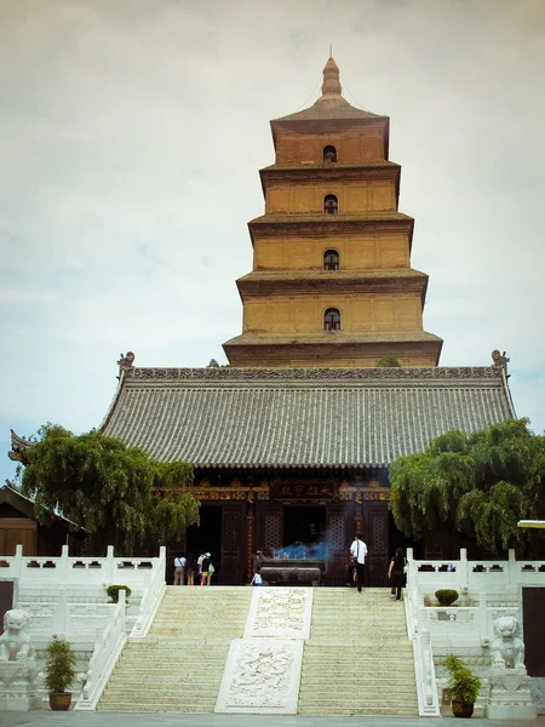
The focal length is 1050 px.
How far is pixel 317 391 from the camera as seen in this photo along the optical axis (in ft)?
104

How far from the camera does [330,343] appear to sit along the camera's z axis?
35906 mm

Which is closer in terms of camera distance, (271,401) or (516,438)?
(516,438)

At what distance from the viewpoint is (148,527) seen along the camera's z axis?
2289 cm

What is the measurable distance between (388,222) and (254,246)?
16.3ft

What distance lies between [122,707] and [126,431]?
16.0 metres

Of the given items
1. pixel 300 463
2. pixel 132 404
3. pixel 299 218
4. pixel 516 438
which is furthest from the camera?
pixel 299 218

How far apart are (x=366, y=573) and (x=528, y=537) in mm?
6538

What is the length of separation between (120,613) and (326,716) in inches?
171

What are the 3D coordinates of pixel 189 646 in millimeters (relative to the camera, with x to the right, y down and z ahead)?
(-1317, 4488, 16625)

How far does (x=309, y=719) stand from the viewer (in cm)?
1356

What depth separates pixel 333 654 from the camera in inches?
639

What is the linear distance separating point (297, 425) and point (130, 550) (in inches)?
345

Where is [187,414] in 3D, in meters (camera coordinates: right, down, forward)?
(-2.53, 1.52, 31.02)

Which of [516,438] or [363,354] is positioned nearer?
[516,438]

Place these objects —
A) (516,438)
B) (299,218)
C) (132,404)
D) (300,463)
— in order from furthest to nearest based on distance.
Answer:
(299,218) > (132,404) > (300,463) > (516,438)

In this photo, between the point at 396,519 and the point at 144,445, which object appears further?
the point at 144,445

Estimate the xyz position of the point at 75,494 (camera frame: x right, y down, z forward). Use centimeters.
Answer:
(-407, 271, 2164)

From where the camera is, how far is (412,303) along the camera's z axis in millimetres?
36656

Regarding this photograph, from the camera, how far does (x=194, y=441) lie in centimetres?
2905

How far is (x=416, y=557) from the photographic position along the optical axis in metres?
27.3

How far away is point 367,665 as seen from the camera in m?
15.8

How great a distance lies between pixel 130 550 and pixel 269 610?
4309 mm
